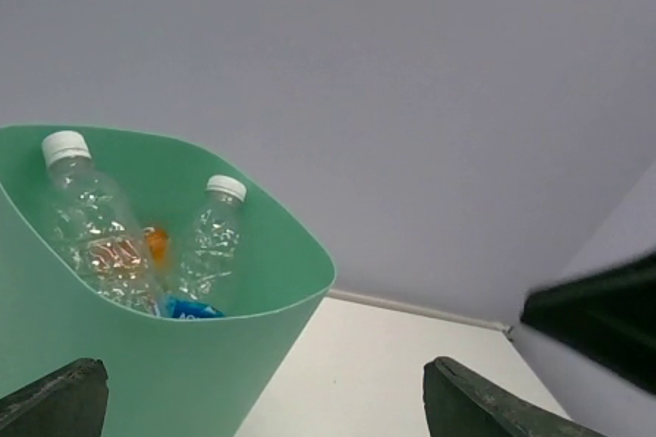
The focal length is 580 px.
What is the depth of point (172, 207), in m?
0.496
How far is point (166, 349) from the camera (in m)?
0.299
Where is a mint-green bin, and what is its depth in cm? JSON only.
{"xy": [187, 379], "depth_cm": 32.9}
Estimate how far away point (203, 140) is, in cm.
72.6
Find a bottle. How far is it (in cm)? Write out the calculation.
Pixel: (203, 269)
Edges: (176, 244), (237, 251)
Size in pixels = √((237 − 176)² + (251 − 244)²) = 61 px
Real size ≈ 5.0 cm
Distance = focal length × real size / size in pixels = 580 × 5.0 / 61 = 47.5 cm
